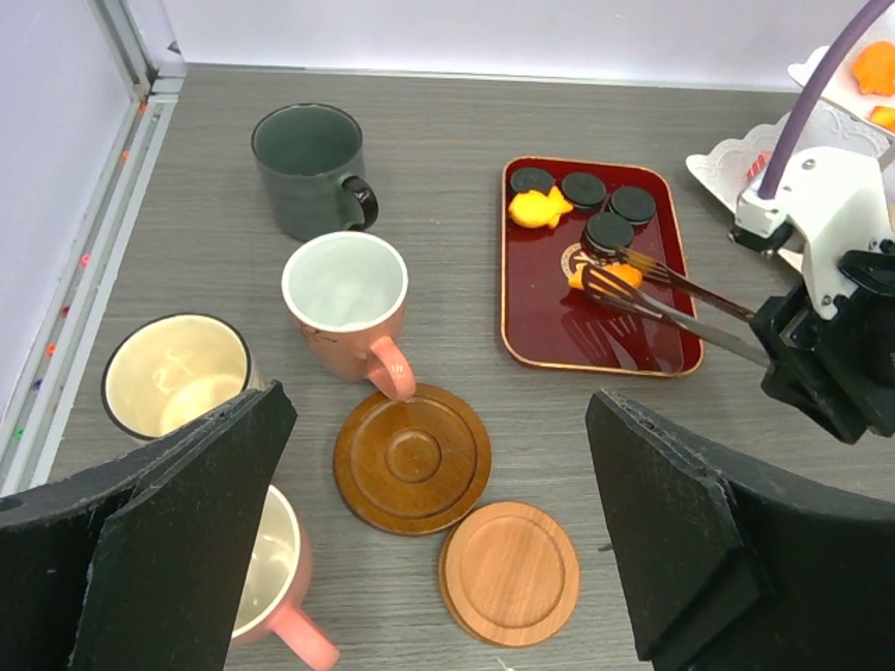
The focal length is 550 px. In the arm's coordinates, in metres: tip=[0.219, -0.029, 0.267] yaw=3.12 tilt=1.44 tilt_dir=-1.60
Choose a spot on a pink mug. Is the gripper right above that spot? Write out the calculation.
Pink mug: pixel (346, 276)
Spot straight below the gripper: (418, 569)
Offset right in the image ≈ -0.059 m
Offset up in the image ≈ 0.190 m
Image right, in the arm's axes = (cos(yaw), sin(yaw)) = (cos(3.12), sin(3.12)) = (-1.000, 0.022)
Image up, in the arm's axes = (-sin(yaw), cos(yaw)) = (-0.022, -1.000)
Move = offset right × image right + offset up × image up = -0.059 × (-1.000, 0.022) + 0.190 × (-0.022, -1.000) = (0.055, -0.191) m
Goal = tip + move = (0.219, -0.029) + (0.055, -0.191) = (0.274, -0.220) m
Length of the move = √(0.055² + (-0.191)²) = 0.199 m
Lined up (within 0.02 m)? 0.199 ≥ 0.02, so no
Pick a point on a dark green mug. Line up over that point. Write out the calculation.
Dark green mug: pixel (305, 146)
Spot straight below the gripper: (418, 569)
Offset right in the image ≈ -0.111 m
Offset up in the image ≈ 0.343 m
Image right, in the arm's axes = (cos(yaw), sin(yaw)) = (cos(3.12), sin(3.12)) = (-1.000, 0.022)
Image up, in the arm's axes = (-sin(yaw), cos(yaw)) = (-0.022, -1.000)
Move = offset right × image right + offset up × image up = -0.111 × (-1.000, 0.022) + 0.343 × (-0.022, -1.000) = (0.103, -0.345) m
Goal = tip + move = (0.219, -0.029) + (0.103, -0.345) = (0.322, -0.374) m
Length of the move = √(0.103² + (-0.345)²) = 0.360 m
Lined up to begin with (within 0.02 m)? 0.360 ≥ 0.02, so no
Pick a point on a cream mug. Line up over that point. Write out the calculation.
Cream mug: pixel (182, 364)
Spot straight below the gripper: (418, 569)
Offset right in the image ≈ -0.167 m
Offset up in the image ≈ 0.122 m
Image right, in the arm's axes = (cos(yaw), sin(yaw)) = (cos(3.12), sin(3.12)) = (-1.000, 0.022)
Image up, in the arm's axes = (-sin(yaw), cos(yaw)) = (-0.022, -1.000)
Move = offset right × image right + offset up × image up = -0.167 × (-1.000, 0.022) + 0.122 × (-0.022, -1.000) = (0.164, -0.126) m
Goal = tip + move = (0.219, -0.029) + (0.164, -0.126) = (0.383, -0.155) m
Length of the move = √(0.164² + (-0.126)²) = 0.207 m
Lined up to begin with (within 0.02 m)? 0.207 ≥ 0.02, so no
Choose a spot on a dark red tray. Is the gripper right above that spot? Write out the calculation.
Dark red tray: pixel (551, 327)
Spot straight below the gripper: (418, 569)
Offset right in the image ≈ 0.108 m
Offset up in the image ≈ 0.192 m
Image right, in the arm's axes = (cos(yaw), sin(yaw)) = (cos(3.12), sin(3.12)) = (-1.000, 0.022)
Image up, in the arm's axes = (-sin(yaw), cos(yaw)) = (-0.022, -1.000)
Move = offset right × image right + offset up × image up = 0.108 × (-1.000, 0.022) + 0.192 × (-0.022, -1.000) = (-0.112, -0.190) m
Goal = tip + move = (0.219, -0.029) + (-0.112, -0.190) = (0.107, -0.219) m
Length of the move = √((-0.112)² + (-0.190)²) = 0.221 m
Lined up (within 0.02 m)? 0.221 ≥ 0.02, so no
